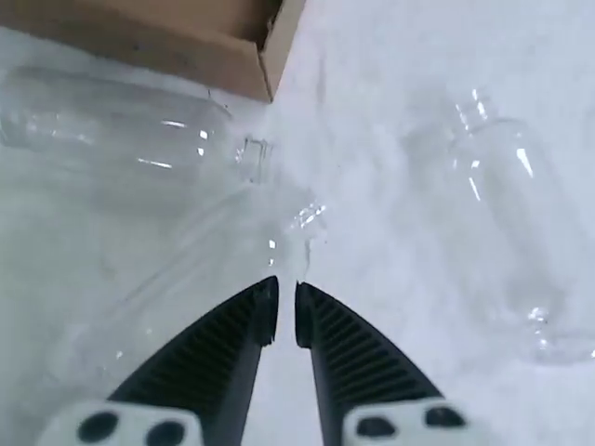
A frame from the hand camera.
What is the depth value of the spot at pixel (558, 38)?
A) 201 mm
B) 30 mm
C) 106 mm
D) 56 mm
A
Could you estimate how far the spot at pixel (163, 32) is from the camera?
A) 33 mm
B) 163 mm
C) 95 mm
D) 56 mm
B
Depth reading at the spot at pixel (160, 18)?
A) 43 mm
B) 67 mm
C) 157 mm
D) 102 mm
C
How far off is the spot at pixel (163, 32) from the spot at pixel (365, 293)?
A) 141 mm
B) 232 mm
A
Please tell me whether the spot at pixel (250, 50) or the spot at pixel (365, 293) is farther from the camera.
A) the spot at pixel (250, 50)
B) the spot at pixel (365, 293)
B
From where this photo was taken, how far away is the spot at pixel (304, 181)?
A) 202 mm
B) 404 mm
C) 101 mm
A
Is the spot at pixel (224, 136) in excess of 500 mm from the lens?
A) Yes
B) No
B
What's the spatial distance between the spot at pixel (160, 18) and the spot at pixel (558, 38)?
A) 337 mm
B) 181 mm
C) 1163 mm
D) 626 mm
B
